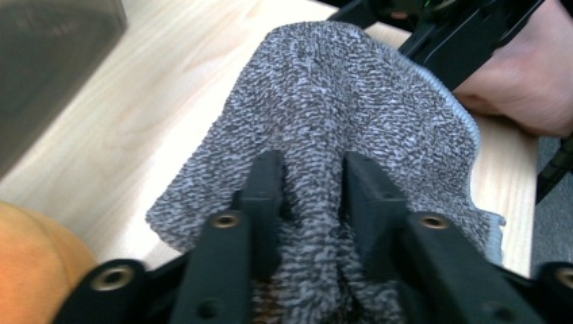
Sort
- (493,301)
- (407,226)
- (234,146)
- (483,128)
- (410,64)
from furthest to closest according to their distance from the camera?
(483,128) > (410,64) > (234,146) > (407,226) > (493,301)

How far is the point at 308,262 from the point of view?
0.08 meters

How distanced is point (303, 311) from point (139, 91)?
0.20 meters

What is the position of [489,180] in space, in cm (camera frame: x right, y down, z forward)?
(13.5, 1.2, 19.4)

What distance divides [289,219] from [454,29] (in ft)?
0.43

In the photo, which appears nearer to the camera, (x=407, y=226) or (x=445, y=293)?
(x=445, y=293)

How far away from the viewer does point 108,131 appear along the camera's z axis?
19.8cm

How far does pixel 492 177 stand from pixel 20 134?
1.022 ft

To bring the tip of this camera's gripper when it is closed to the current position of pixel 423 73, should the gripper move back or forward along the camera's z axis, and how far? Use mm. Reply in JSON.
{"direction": "forward", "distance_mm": 38}

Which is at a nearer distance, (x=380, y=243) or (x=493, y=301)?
(x=493, y=301)

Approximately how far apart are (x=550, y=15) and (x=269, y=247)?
0.19 m

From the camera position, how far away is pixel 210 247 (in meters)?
0.06

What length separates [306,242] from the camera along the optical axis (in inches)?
3.28

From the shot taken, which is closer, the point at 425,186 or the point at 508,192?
the point at 425,186

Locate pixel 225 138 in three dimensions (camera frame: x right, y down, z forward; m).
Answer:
(-0.029, -0.011, 0.138)

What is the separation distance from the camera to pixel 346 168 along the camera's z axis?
0.10m

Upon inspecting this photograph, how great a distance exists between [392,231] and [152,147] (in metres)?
0.17

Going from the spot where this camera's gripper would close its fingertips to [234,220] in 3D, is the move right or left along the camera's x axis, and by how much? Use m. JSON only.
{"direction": "left", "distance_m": 0.022}

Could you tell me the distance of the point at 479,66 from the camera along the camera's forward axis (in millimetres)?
156

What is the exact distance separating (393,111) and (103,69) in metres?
0.22

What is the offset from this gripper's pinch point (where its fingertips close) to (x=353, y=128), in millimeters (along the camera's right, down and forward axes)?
(19, -22, 13)

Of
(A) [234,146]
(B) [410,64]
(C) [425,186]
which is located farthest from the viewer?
(B) [410,64]

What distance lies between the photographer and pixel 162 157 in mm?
191

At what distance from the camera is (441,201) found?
0.11 m

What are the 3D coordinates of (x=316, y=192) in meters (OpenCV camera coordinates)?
(0.009, 0.009, 0.092)

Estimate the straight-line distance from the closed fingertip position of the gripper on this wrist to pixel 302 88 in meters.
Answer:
0.04

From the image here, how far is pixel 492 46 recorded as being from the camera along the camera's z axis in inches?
5.84
